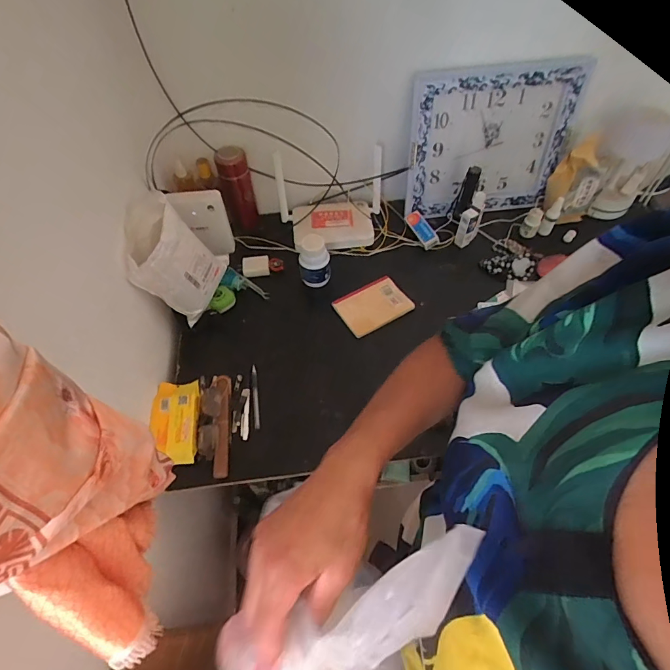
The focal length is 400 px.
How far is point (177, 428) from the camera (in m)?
0.694
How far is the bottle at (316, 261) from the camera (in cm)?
86.7
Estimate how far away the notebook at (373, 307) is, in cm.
86.6
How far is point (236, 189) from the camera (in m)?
0.905
